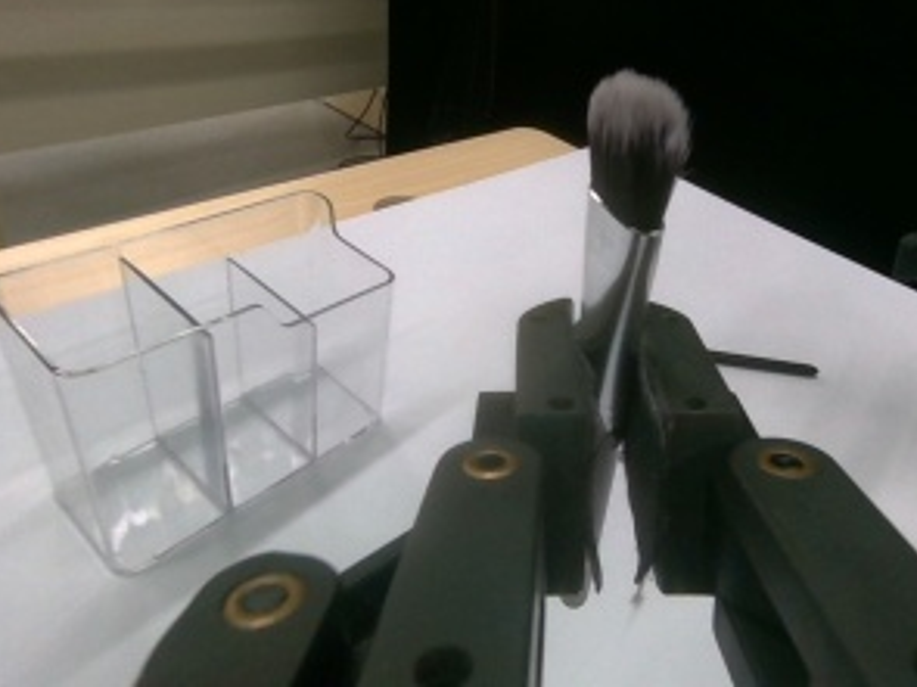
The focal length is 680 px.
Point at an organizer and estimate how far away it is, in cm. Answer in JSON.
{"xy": [194, 337], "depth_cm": 21.4}
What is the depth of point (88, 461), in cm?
20.8
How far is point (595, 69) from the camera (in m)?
1.320
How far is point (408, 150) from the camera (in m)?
1.553
